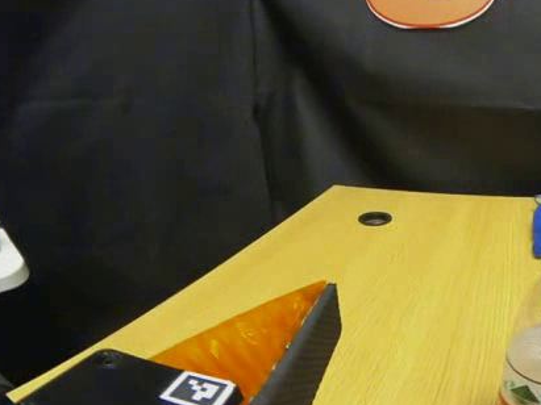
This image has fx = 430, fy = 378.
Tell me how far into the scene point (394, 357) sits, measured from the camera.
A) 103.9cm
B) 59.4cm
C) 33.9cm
C
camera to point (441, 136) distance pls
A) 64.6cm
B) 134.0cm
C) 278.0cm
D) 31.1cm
A
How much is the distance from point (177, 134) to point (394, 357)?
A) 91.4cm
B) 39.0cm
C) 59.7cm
C
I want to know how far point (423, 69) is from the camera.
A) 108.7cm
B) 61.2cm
B
